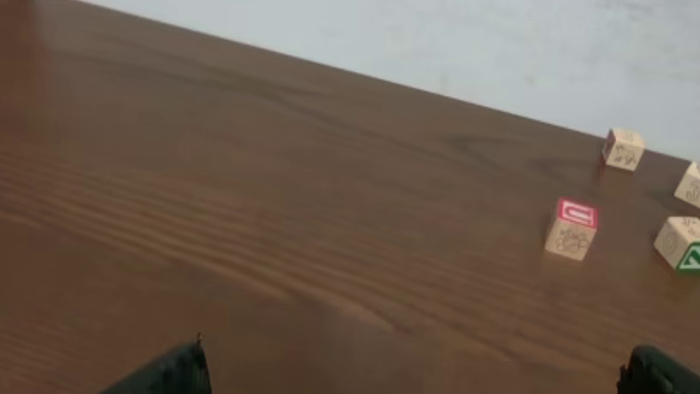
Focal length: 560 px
the cube located at <685, 243> left/right of gripper = Right
the whitish block located at <571, 234> camera distance = 40.8 centimeters
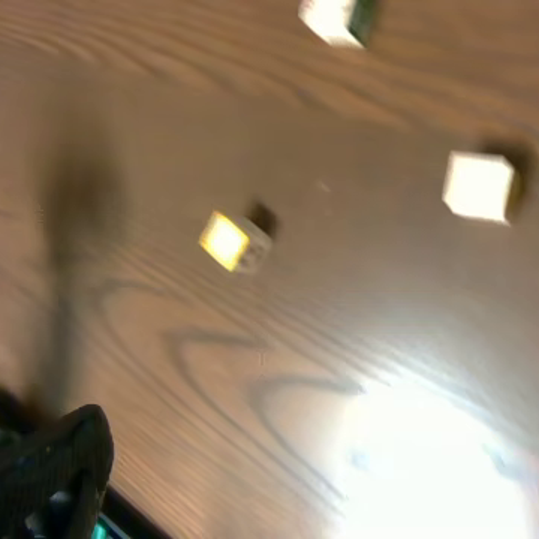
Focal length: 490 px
the whitish block located at <481, 172> left/right of gripper = Right
the cube located at <237, 244> camera distance = 35.0 centimeters
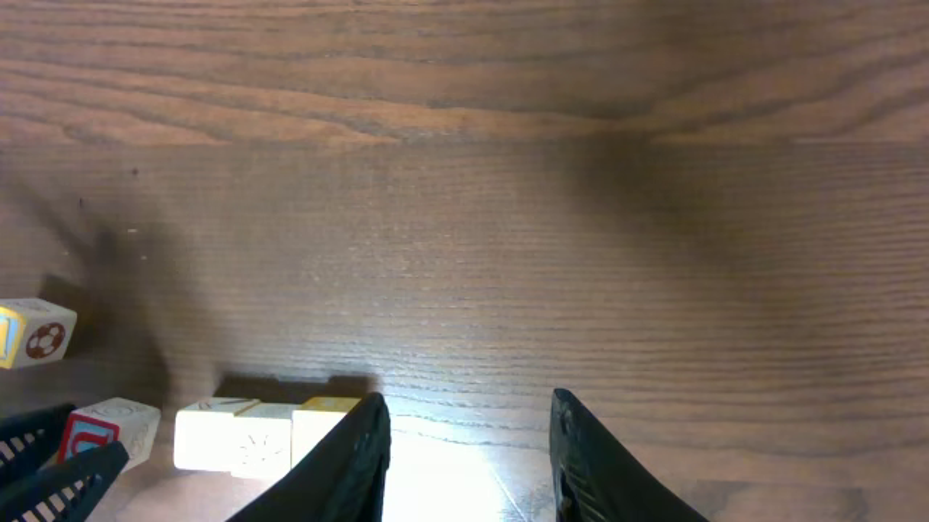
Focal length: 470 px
the block located at <37, 321> left/right of gripper = Left
the block located at <37, 321> camera distance = 25.2 centimeters
